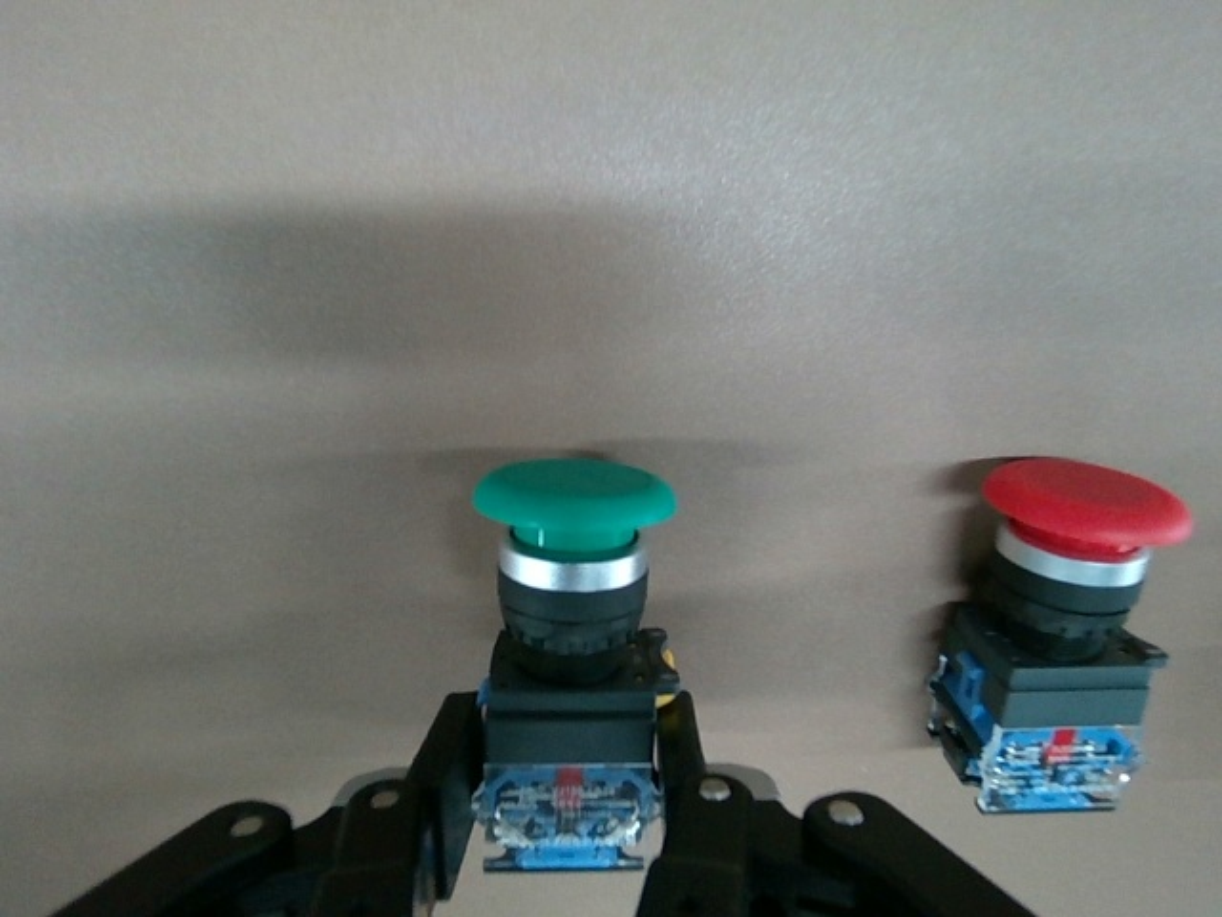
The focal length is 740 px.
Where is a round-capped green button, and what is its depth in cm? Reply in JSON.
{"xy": [562, 505], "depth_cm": 13.2}
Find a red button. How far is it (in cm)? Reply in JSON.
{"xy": [1079, 511], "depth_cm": 14.5}
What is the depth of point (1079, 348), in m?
0.161
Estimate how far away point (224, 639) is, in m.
0.171
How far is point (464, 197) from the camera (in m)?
0.145
